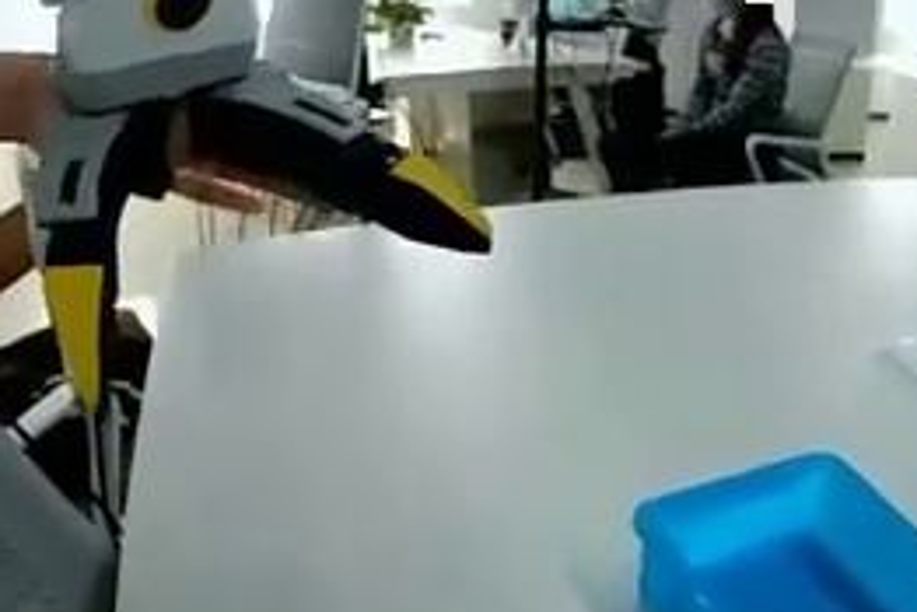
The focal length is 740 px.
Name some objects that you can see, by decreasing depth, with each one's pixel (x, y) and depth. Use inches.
white desk: [435, 82]; 85.7 in
gray mesh chair: [820, 68]; 83.0 in

